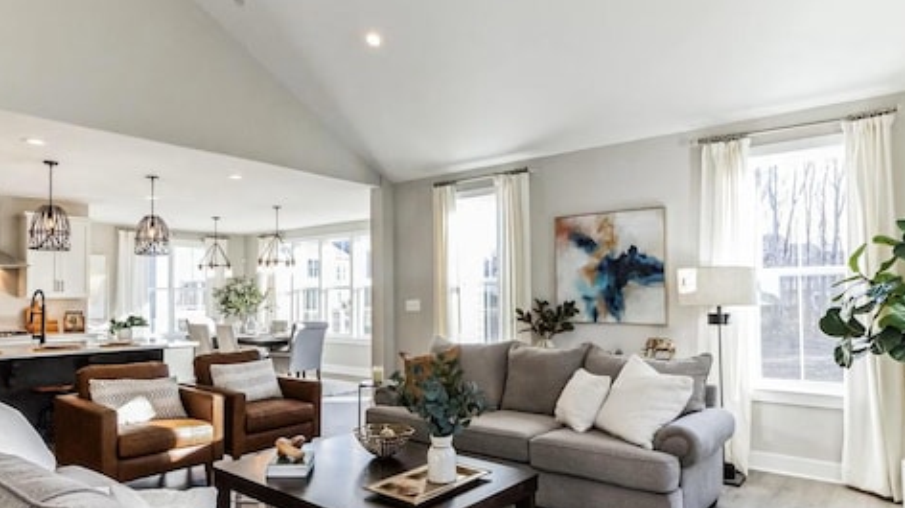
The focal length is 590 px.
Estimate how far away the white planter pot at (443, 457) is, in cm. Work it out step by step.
Edge pixels: (441, 436), (441, 485)
Physical span ~ 22.4 cm
Span in the image = 485 - 436 = 49 px
Distance from the camera = focal length * physical span / span in the image = 590 * 22.4 / 49 = 269.7 cm
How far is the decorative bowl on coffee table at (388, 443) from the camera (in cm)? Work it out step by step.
Edge pixels: (355, 433), (414, 434)
Physical span ~ 31.7 cm
Span in the image = sqrt((414 - 355)**2 + (434 - 433)**2) = 59 px
Distance from the camera = focal length * physical span / span in the image = 590 * 31.7 / 59 = 317.0 cm
